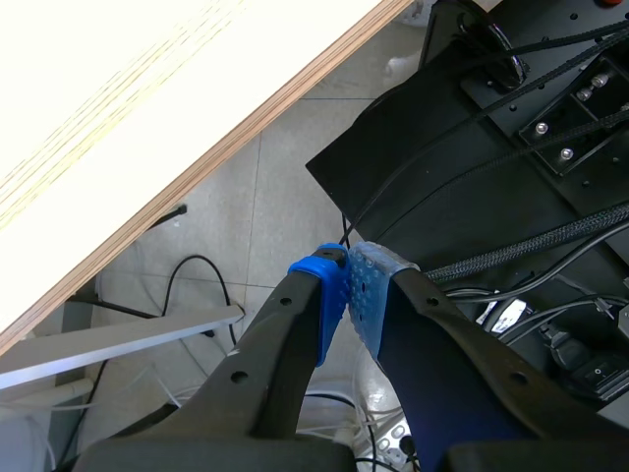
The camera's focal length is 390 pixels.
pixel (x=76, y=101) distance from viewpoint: 7 inches.
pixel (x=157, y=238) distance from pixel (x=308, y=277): 37 inches.
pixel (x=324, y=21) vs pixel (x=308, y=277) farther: Pixel (x=324, y=21).
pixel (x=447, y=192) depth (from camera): 14 inches.
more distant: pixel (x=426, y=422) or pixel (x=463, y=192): Pixel (x=463, y=192).
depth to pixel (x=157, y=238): 38 inches.
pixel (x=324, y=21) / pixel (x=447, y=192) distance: 10 inches.
